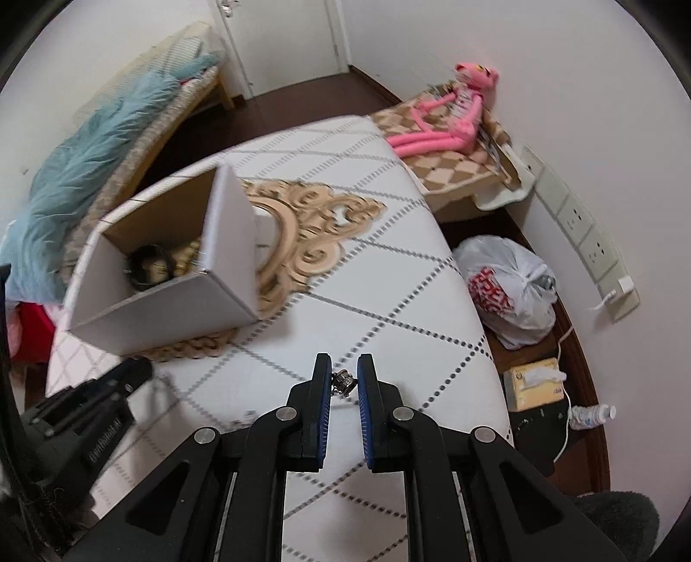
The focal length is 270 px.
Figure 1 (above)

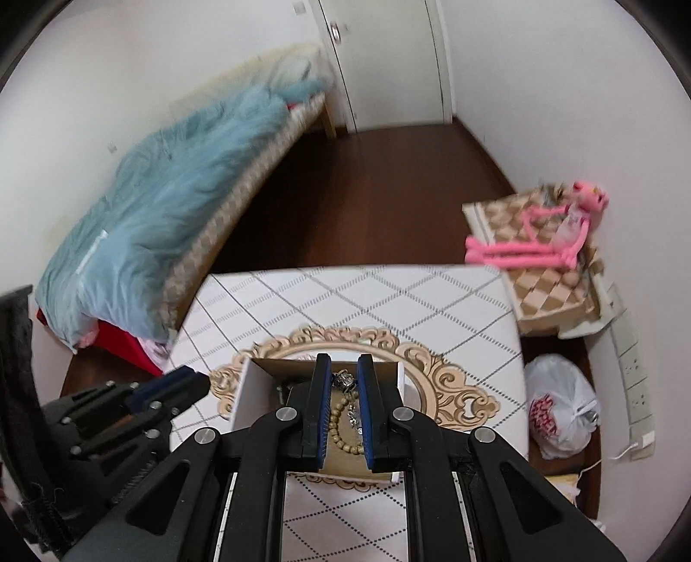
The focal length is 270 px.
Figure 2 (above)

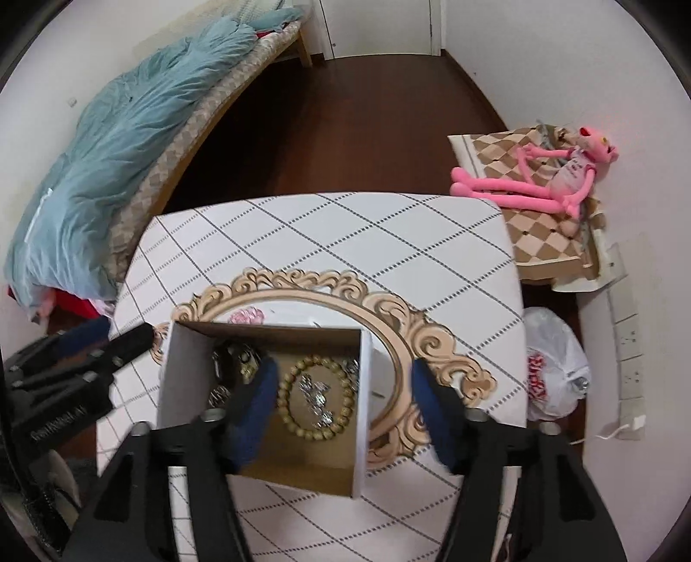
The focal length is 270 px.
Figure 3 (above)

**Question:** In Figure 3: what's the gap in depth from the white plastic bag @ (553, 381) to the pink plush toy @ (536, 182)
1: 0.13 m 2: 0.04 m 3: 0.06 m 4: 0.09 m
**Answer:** 1

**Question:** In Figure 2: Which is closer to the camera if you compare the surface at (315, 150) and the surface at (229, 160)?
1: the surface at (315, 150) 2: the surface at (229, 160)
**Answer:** 2

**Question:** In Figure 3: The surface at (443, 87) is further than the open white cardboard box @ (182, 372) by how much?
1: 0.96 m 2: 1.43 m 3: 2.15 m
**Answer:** 1

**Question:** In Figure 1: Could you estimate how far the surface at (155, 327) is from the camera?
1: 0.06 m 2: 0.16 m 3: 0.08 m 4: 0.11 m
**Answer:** 2

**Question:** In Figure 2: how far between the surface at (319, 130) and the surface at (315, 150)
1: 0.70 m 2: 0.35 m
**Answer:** 2

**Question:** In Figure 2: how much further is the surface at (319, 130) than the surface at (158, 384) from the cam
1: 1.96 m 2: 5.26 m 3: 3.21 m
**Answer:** 1

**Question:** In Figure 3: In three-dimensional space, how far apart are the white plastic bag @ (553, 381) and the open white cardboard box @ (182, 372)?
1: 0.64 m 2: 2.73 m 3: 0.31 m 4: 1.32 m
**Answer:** 1

